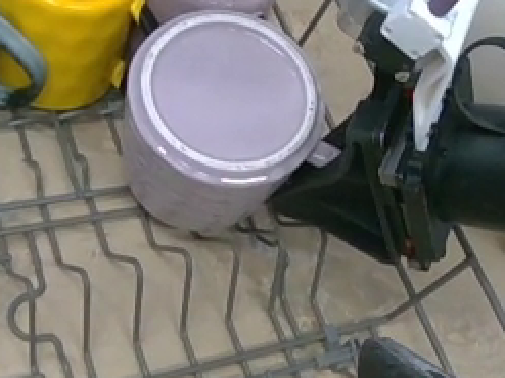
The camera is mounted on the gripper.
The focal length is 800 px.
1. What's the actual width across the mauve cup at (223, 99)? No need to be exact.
10 cm
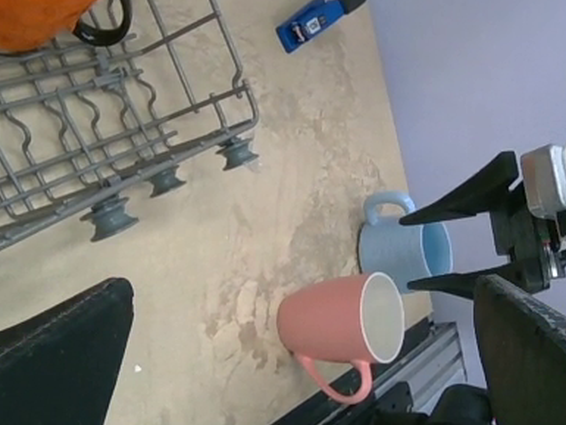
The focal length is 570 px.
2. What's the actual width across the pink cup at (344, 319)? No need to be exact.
12 cm
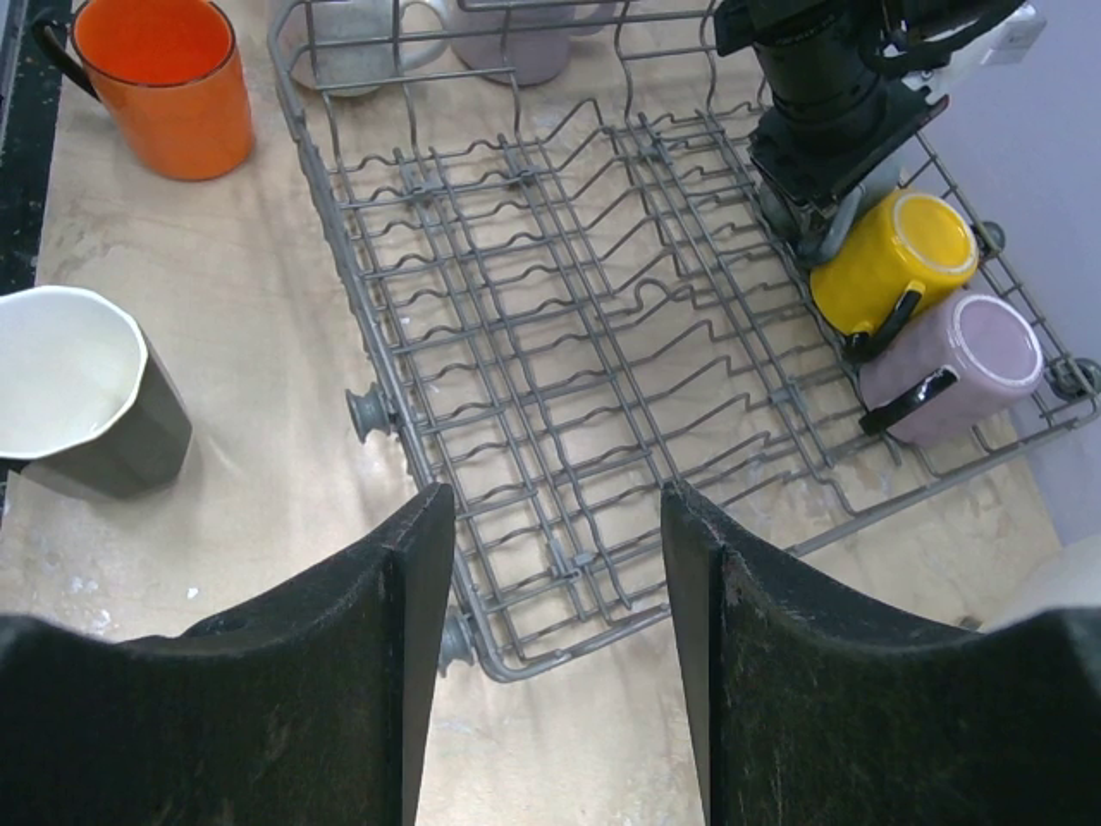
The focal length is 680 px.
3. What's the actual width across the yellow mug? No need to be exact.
8 cm
